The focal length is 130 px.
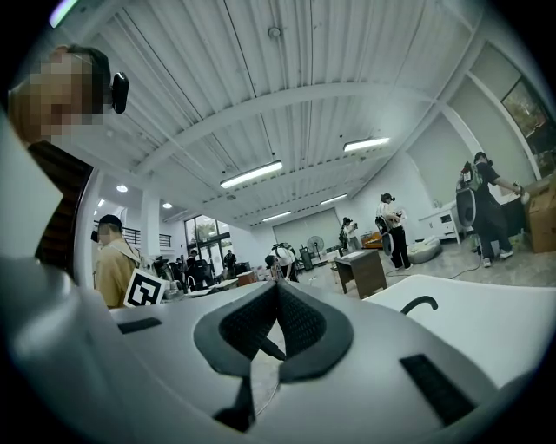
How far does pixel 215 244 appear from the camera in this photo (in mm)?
4970

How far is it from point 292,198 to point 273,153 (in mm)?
2449

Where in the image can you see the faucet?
[426,298]

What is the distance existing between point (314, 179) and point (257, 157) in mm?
2061

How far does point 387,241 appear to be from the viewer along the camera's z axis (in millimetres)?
2140

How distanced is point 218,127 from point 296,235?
13.738ft

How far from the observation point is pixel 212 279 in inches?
111.65

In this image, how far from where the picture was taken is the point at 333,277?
10.612ft

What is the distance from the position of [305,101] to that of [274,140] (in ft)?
2.537

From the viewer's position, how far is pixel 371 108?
5.299ft

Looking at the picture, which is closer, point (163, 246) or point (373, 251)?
point (373, 251)

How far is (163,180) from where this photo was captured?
191.4 centimetres

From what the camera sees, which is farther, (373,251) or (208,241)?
(208,241)

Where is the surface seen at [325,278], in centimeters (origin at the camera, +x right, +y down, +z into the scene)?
(126.3, 170.8, 337.9)

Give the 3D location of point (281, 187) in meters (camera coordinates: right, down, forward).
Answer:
(0.026, -0.854, 3.649)

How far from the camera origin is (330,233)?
4737mm

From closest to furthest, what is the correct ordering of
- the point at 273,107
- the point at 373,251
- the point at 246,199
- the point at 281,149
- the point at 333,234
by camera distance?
the point at 273,107 < the point at 373,251 < the point at 281,149 < the point at 246,199 < the point at 333,234

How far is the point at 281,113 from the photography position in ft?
5.036
